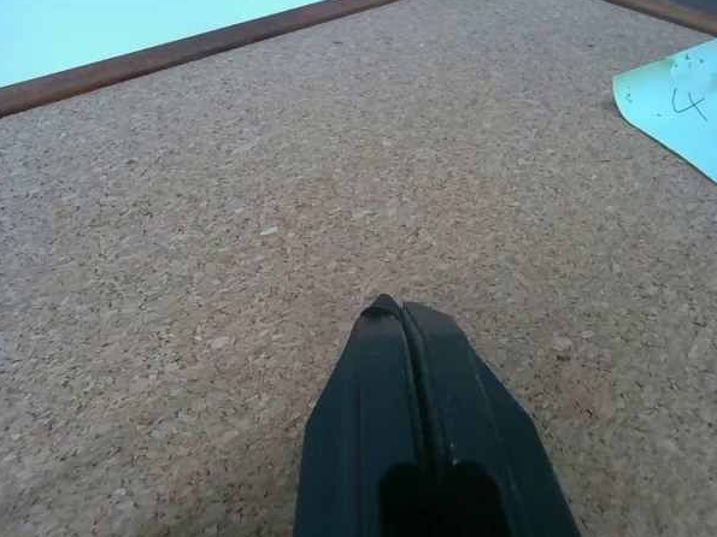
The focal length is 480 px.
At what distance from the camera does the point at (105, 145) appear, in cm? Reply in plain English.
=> The depth is 15.3 cm.
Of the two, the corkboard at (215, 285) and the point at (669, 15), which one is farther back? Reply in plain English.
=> The point at (669, 15) lies farther out.
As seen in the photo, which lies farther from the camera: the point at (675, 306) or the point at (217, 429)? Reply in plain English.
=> The point at (675, 306) is farther.
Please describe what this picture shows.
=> The picture shows a dark, two-part gripper in front of a speckled brown cork surface with dark brown edging, with a pale blue-green piece of paper bearing handwriting at the right.
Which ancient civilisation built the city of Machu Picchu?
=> The Inca civilisation
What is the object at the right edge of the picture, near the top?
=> It is a pale blue-green piece of paper with handwritten marks.
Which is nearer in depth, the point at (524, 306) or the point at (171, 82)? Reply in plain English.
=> The point at (524, 306) is closer.
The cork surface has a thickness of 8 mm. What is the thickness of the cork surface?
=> 8 mm
